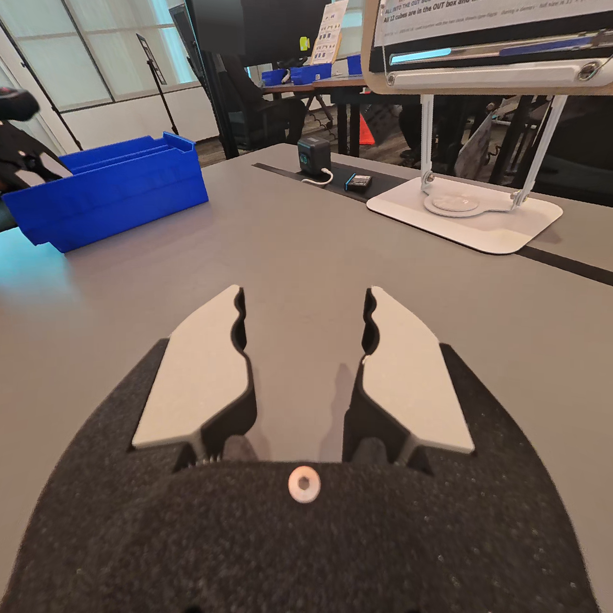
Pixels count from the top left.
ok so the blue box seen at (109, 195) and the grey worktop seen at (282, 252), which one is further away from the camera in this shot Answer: The blue box.
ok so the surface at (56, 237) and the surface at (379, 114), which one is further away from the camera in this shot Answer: The surface at (379, 114).
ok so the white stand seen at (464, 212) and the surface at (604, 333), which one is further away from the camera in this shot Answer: The white stand seen at (464, 212).
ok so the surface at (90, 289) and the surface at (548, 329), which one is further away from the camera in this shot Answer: The surface at (90, 289).
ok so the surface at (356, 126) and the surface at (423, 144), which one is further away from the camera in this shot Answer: The surface at (356, 126).
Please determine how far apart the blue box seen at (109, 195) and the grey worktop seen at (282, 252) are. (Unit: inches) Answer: 12.2 inches.
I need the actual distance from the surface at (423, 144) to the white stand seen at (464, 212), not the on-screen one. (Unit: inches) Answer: 4.9 inches.
